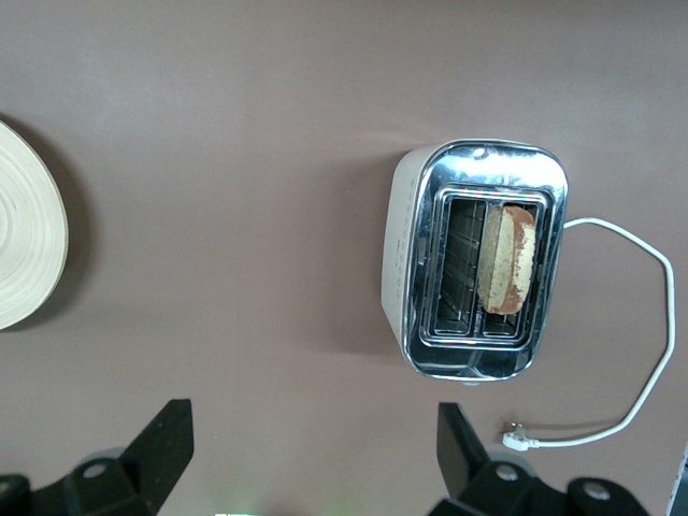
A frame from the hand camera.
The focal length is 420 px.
**Depth reading at the bread at (507, 259)? (Unit: cm)**
38.3

**What's the depth of the spot at pixel (544, 184) in this frame? (Unit: cm)**
40.0

**How far from the camera would you say the spot at pixel (263, 19) is? (Unit: cm)**
51.8

**What's the camera's distance to the spot at pixel (439, 475)? (Unit: cm)**
67.6

**What's the camera depth reading for the spot at pixel (430, 411)? (Unit: cm)**
64.9

**nearer the camera? the spot at pixel (129, 62) or the spot at pixel (20, 383)**
spot at pixel (129, 62)

